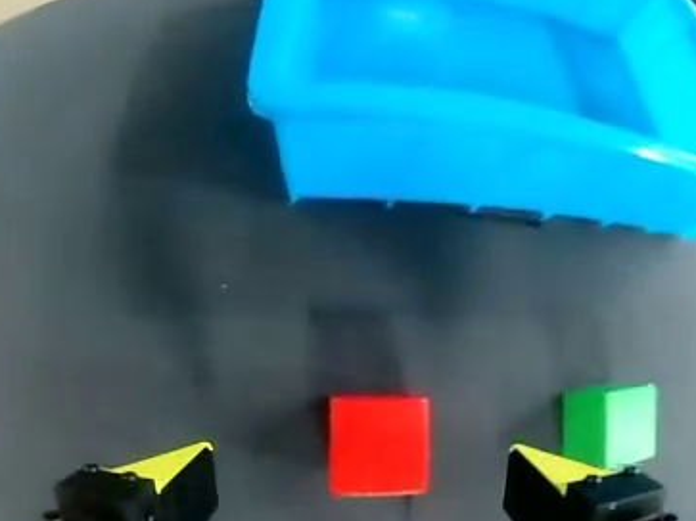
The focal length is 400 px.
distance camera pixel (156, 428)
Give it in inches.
About 5.0in.
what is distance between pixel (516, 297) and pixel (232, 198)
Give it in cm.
About 12.0cm.
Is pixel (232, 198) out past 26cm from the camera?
No.
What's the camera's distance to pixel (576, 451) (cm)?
About 12.7cm.
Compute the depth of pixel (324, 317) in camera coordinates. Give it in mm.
About 144mm.
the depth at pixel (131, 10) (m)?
About 0.193m.
